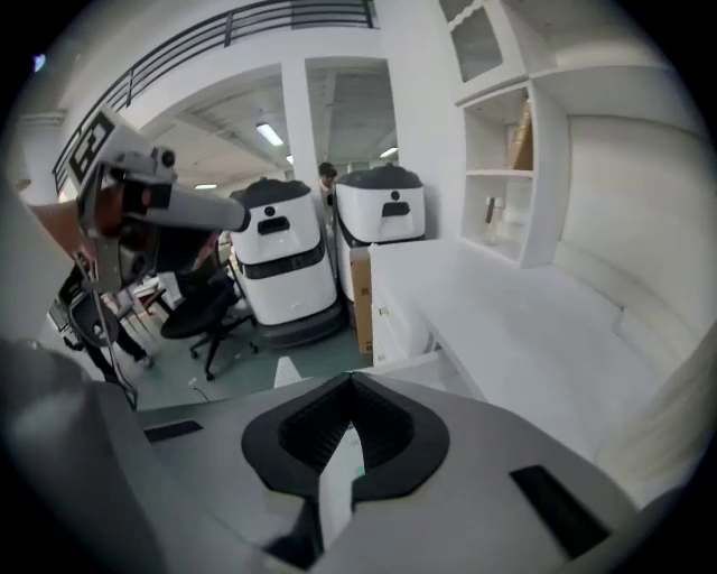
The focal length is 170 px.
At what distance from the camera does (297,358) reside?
1.080m

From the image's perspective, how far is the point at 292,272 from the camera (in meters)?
0.926

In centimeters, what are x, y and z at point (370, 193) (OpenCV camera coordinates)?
(6.9, -49.3, 80.4)

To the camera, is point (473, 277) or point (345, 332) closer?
point (473, 277)

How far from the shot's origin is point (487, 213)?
43.3cm

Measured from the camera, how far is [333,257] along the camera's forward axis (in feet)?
4.090

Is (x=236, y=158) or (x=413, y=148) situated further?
(x=236, y=158)

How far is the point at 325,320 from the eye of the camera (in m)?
1.127

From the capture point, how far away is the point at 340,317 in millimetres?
1195

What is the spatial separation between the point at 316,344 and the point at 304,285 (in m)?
0.457

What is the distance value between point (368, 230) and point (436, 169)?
62.4 cm

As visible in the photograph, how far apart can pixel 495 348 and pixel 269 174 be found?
515.4 cm

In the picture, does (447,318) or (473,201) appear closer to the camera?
(447,318)

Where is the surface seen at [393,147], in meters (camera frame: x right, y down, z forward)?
(0.966, -3.702, 3.625)

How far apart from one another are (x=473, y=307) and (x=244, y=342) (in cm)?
151.9

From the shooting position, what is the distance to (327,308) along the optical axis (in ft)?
3.788

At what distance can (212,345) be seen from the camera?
1.015 meters
